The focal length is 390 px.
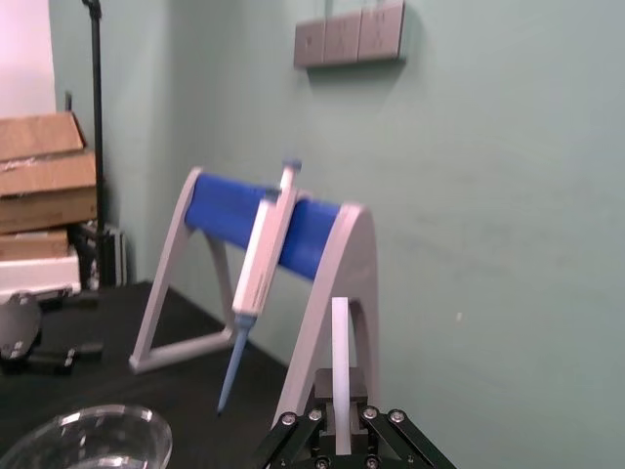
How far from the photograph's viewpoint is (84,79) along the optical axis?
1825mm

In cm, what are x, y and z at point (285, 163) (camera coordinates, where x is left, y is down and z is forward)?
(2.8, -6.9, 34.7)

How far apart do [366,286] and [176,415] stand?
27.9cm

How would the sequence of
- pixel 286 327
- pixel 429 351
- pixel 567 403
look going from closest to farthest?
pixel 567 403 < pixel 429 351 < pixel 286 327

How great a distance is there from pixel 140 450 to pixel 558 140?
604 millimetres

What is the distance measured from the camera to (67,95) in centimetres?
199.5

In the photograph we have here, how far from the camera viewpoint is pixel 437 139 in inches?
25.57

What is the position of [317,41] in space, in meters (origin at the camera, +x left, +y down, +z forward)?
(-0.003, -0.398, 0.765)

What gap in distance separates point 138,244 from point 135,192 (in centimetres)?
20.9

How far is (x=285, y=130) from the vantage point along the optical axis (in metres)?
0.900

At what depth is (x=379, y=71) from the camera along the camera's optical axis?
71.3 cm

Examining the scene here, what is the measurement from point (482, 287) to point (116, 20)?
1.645m

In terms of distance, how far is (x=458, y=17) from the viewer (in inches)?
23.89

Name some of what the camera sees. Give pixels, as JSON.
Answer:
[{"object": "stirring rod", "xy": [341, 365]}]

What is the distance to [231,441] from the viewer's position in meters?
0.407

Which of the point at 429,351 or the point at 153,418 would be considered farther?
the point at 429,351

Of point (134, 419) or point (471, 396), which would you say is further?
point (471, 396)

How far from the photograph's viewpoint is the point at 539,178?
1.810 ft
